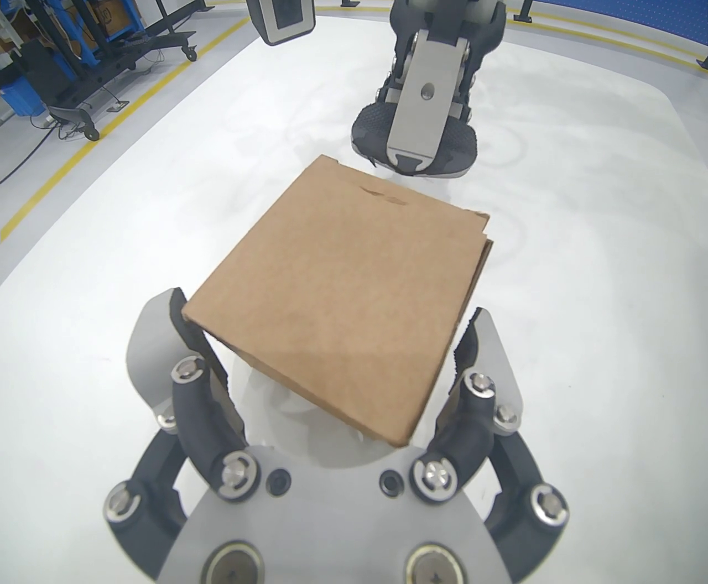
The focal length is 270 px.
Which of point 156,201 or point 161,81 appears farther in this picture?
point 161,81

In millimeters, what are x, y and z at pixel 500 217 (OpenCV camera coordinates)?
(128, -62, 205)

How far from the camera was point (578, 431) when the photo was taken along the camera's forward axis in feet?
0.44

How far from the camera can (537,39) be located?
5.503ft

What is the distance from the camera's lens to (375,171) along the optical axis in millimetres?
231

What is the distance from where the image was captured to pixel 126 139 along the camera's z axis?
1.38 meters

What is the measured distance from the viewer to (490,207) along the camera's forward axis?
21.0 centimetres

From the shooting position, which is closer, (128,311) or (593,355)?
(593,355)

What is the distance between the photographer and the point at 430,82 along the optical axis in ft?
0.33

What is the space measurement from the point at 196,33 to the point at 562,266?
10.604 feet

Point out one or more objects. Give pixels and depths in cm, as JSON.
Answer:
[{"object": "carton", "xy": [342, 299], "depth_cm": 9.0}]

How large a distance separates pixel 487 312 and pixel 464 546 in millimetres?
86

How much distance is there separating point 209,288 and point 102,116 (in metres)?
2.35

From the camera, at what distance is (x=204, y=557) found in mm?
43

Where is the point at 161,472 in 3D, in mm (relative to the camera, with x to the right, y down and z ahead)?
(-47, 47, 68)

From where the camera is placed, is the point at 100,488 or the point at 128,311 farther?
the point at 128,311

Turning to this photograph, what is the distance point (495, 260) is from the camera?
0.612 ft

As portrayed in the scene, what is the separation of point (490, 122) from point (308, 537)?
35.1 centimetres
